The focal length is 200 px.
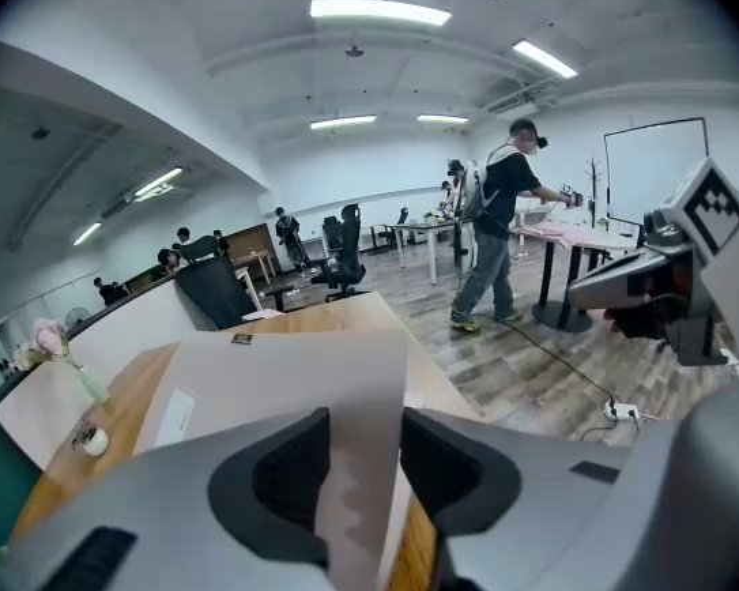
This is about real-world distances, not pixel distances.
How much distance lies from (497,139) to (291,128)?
4790 millimetres

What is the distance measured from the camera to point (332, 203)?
4.85 m

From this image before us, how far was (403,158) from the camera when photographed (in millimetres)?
4792

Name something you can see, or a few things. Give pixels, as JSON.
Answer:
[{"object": "grey cover", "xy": [287, 388]}]

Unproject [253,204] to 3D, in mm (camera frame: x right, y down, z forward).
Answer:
(-2807, -2256, 4439)

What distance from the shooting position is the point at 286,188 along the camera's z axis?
14.609ft

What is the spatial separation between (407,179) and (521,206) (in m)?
2.84

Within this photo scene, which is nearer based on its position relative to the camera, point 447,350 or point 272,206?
point 447,350

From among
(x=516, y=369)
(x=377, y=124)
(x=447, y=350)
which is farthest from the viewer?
(x=377, y=124)

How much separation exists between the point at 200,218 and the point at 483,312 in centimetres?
614.7

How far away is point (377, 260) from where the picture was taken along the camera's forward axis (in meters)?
4.54

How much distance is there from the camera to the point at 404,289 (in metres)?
2.71

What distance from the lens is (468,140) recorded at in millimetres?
4913

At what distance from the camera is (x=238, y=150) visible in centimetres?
258.5

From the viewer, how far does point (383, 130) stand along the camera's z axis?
443.0cm

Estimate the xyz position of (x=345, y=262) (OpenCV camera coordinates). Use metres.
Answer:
(-0.264, -0.363, 2.199)

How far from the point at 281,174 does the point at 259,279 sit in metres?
2.67
